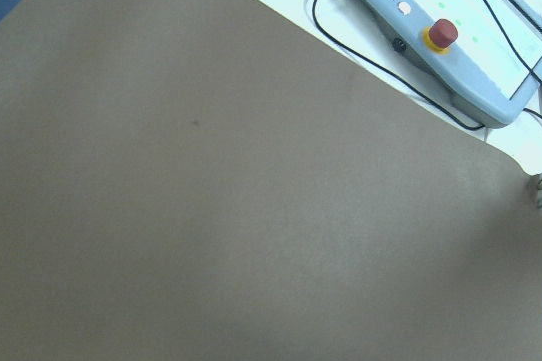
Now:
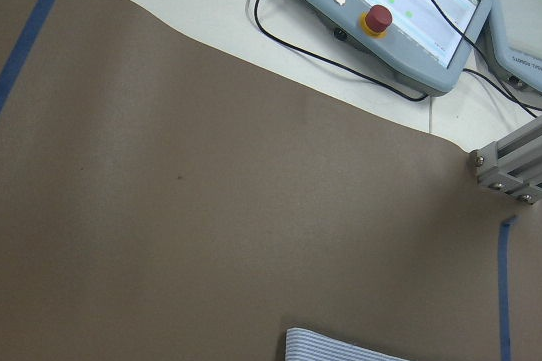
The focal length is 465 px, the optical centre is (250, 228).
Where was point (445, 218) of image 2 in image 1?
[495, 239]
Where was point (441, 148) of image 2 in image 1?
[499, 163]
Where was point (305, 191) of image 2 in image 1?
[337, 171]
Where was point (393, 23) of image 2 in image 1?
[458, 43]
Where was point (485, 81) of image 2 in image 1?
out of view
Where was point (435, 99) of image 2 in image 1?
[491, 131]
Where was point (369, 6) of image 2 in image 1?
[434, 20]
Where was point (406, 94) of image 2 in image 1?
[461, 120]
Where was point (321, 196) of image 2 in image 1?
[354, 181]
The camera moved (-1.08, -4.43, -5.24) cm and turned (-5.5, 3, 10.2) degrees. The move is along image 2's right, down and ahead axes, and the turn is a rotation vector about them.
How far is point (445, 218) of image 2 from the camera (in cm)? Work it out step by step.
Match in image 1: (495, 239)
Lens distortion: small
Corrected for the turn = (495, 239) rotated by (5.5, -3, -10.2) degrees = (461, 154)
Shift in y = 154 - 218 = -64 px
Pixels from centre = 154 - 228 = -74 px
Depth = (focal length × move down - pixels from centre × move ahead) / shift = (465 × (-4.43) - (-74) × (-5.24)) / (-64) = (-2059.95 - 387.76) / (-64) = -2447.71 / (-64) = 38.2 cm
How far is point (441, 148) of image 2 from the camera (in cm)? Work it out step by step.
Match in image 1: (499, 163)
Lens distortion: small
Corrected for the turn = (499, 163) rotated by (5.5, -3, -10.2) degrees = (455, 78)
Shift in y = 78 - 148 = -70 px
Pixels from centre = 78 - 228 = -150 px
Depth = (focal length × move down - pixels from centre × move ahead) / shift = (465 × (-4.43) - (-150) × (-5.24)) / (-70) = (-2059.95 - 786) / (-70) = -2845.95 / (-70) = 40.7 cm
